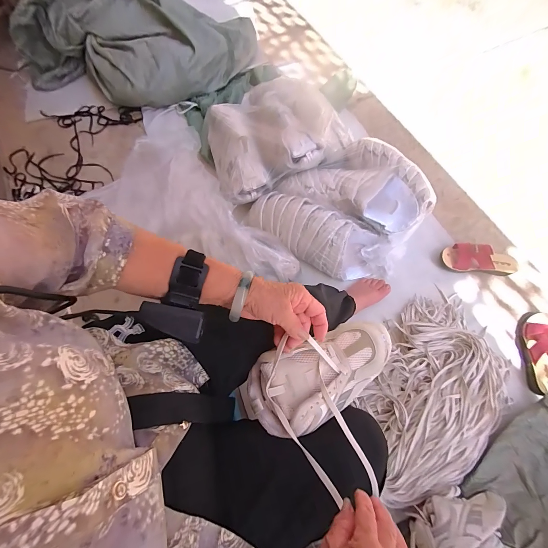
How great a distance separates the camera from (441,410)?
655 mm

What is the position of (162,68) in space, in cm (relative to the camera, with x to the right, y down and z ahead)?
(-40.7, -75.1, 101.1)

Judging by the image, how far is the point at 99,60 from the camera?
101.7cm

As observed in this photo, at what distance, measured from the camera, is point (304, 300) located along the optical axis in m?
0.341

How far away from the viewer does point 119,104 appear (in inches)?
43.60

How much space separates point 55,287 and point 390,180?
2.678ft

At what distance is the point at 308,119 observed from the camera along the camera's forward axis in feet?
2.737

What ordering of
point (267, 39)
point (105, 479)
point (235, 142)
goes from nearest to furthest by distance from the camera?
point (105, 479)
point (235, 142)
point (267, 39)

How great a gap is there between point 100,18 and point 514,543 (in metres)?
2.045

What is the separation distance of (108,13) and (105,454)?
150.4 centimetres

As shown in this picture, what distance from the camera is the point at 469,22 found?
1627 mm

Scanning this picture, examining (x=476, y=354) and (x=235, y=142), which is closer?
(x=476, y=354)

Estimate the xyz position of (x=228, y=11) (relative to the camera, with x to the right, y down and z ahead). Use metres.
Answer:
(-0.230, -1.328, 1.402)

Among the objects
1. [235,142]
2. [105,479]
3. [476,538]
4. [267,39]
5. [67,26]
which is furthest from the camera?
[267,39]

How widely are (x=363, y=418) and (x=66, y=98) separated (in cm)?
154.9

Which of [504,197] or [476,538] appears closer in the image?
[476,538]

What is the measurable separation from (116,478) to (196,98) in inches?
49.00

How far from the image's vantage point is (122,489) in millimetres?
174

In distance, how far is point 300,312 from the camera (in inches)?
13.96

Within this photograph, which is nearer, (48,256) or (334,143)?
(48,256)

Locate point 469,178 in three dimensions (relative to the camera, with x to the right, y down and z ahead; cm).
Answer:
(153.1, -74.7, 217.0)

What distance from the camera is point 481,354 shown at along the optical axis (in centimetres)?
70.4

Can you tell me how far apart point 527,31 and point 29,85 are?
257.0cm
